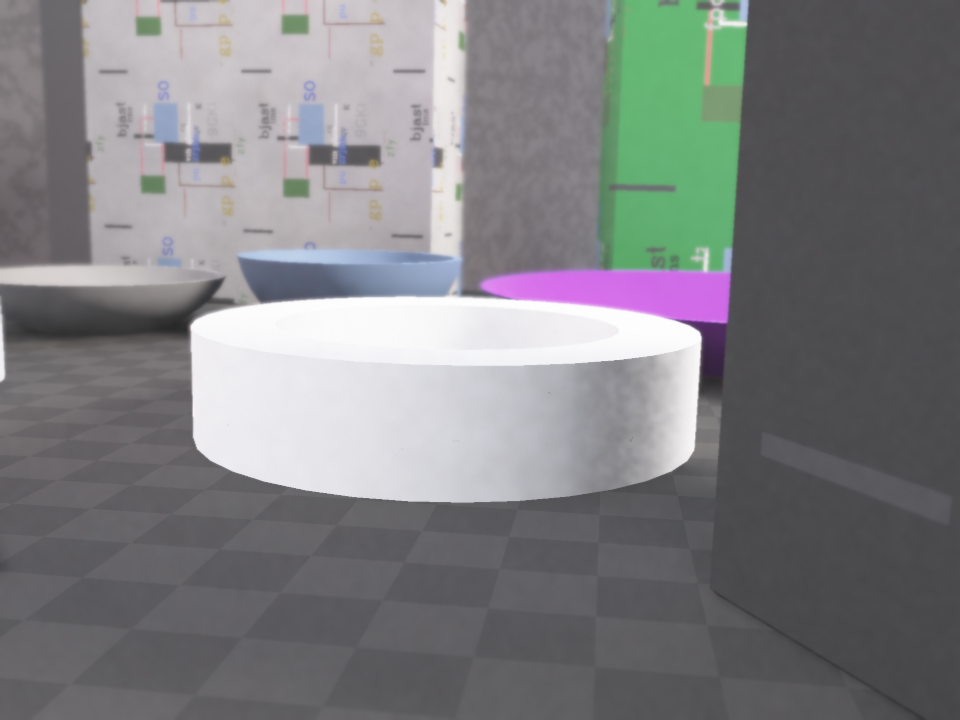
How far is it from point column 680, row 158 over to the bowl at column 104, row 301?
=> 0.257m
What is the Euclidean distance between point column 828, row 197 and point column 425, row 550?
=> 0.076m
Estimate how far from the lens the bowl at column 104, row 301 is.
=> 0.329m
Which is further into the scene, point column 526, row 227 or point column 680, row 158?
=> point column 526, row 227
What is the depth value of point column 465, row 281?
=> 4.344m
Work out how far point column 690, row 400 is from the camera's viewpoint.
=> 0.200m
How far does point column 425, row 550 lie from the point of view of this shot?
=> 0.148m
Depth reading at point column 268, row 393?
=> 0.178m
